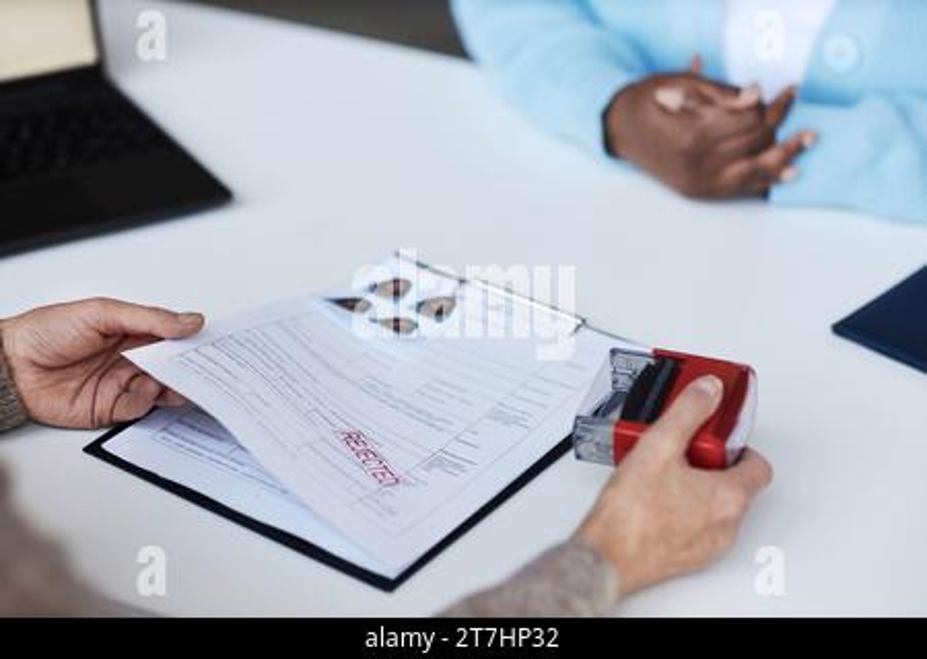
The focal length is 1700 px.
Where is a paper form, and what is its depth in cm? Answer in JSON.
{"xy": [380, 412], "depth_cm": 90.6}
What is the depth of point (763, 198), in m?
1.14
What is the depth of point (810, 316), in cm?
100.1
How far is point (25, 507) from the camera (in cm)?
86.1
